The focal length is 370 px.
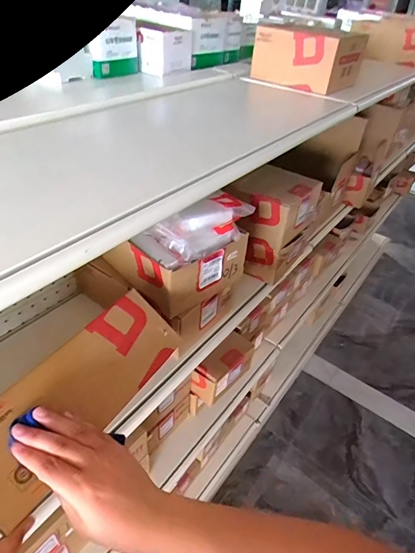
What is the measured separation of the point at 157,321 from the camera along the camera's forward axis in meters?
0.48

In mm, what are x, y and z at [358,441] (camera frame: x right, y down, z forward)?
(668, 727, 1647)

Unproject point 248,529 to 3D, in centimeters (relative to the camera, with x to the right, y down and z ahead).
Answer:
(3.8, 23.6, 34.8)

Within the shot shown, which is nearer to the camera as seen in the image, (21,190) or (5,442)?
(5,442)

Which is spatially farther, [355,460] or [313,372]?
[313,372]

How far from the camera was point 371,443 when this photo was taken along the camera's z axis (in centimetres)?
165.4

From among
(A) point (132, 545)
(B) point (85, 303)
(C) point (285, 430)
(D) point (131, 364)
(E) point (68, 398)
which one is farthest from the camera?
(C) point (285, 430)

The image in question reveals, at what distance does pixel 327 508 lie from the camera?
147.7 centimetres

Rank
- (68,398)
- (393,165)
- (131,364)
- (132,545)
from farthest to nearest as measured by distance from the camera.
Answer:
(393,165) → (131,364) → (68,398) → (132,545)

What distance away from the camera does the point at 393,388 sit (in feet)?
6.39

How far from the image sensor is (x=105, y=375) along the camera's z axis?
16.33 inches

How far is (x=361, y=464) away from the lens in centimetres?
157.0

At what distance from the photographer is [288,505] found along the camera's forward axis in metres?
1.48

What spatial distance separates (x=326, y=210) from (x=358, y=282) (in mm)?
1576

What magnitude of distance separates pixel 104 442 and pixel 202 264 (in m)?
0.28

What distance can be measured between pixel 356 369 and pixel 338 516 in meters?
0.83

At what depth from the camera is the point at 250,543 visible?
1.116ft

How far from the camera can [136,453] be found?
2.457 feet

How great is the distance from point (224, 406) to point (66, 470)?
90.9 centimetres

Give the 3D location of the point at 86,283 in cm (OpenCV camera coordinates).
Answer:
(-22.5, 1.3, 69.5)

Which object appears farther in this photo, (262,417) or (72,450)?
(262,417)

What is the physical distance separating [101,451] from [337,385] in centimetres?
174.0

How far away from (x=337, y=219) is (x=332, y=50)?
0.57m
